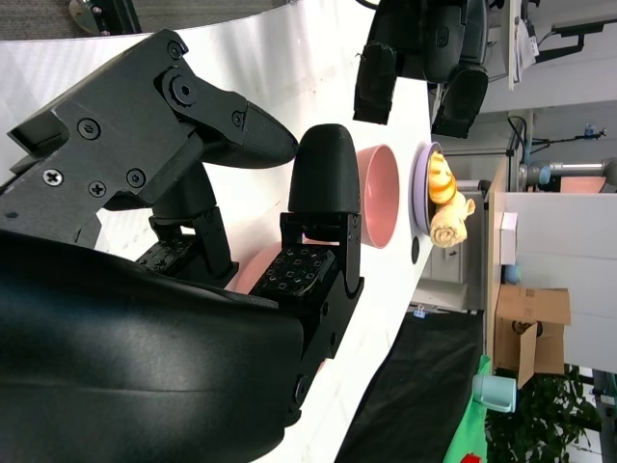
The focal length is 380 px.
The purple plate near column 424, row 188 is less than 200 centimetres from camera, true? yes
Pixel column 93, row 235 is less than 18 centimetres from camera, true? yes
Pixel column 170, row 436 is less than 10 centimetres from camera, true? yes
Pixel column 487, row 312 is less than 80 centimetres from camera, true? no
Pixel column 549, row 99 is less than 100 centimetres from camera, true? no
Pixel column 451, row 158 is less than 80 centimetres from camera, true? no
